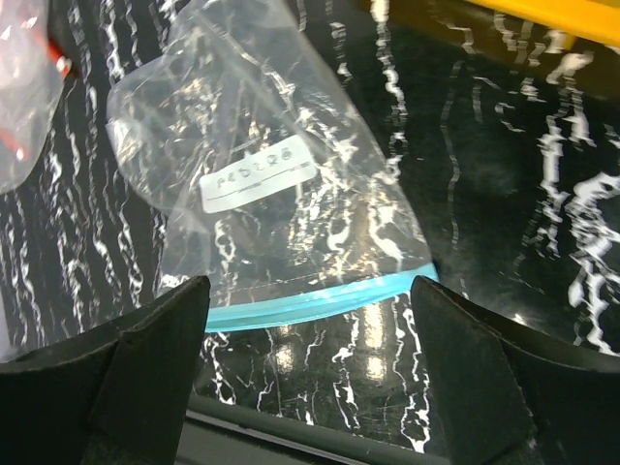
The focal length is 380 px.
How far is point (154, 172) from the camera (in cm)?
42.5
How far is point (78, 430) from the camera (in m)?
0.068
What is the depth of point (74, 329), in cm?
55.7
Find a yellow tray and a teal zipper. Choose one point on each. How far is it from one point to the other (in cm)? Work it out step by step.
Yellow tray: at (593, 19), depth ≈ 21.8 cm
Teal zipper: at (339, 299), depth ≈ 31.3 cm
Gap across the image ≈ 22.7 cm
Depth gap = 31.3 - 21.8 = 9.5 cm
Distance = √(gap across the image² + depth gap²) = √(22.7² + 9.5²) = 24.6 cm
